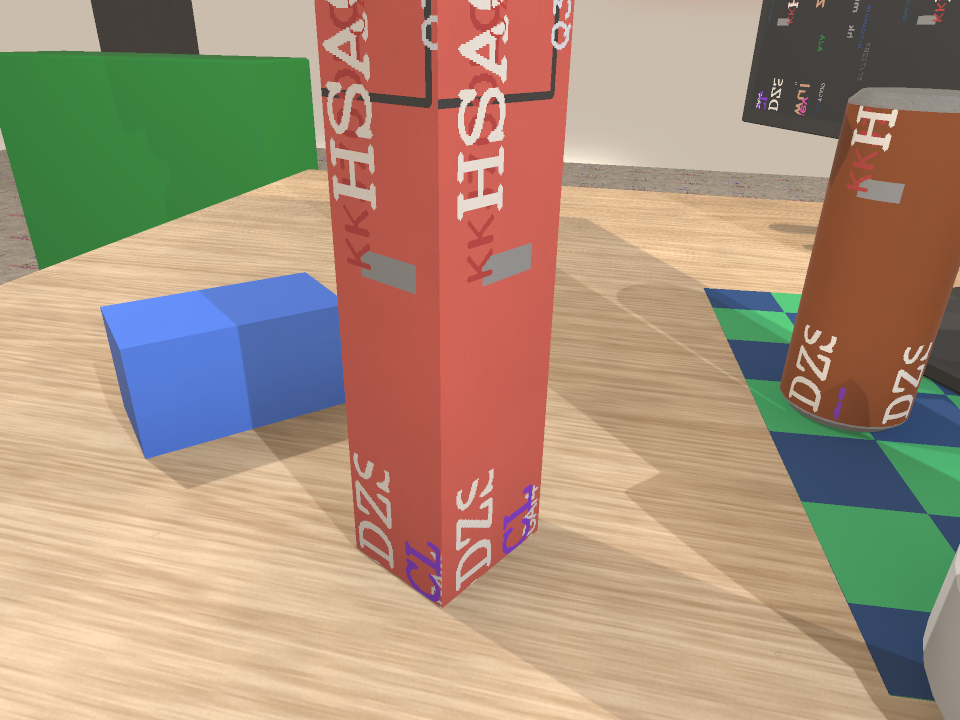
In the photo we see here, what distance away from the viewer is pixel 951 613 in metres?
0.166

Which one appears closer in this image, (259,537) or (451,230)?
(451,230)

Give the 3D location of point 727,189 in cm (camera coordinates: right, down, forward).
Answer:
(141.8, -97.7, 387.6)

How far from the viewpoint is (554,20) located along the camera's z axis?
6.13 inches

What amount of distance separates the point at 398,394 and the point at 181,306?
0.149 meters

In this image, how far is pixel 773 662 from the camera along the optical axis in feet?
0.596

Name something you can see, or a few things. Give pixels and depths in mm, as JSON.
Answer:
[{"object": "can", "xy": [879, 261], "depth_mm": 256}]

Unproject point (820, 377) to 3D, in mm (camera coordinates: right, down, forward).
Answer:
(144, 7, 285)

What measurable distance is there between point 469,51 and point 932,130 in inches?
7.32

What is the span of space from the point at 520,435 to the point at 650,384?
145mm

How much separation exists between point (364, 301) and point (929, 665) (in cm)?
17.2

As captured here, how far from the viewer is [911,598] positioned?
0.203 m

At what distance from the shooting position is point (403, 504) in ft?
0.628

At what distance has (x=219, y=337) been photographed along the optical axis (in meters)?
0.260

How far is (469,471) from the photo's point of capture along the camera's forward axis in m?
0.185

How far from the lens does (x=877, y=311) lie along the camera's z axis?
26.3 cm

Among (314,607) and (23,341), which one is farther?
(23,341)

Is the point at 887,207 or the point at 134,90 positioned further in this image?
the point at 134,90
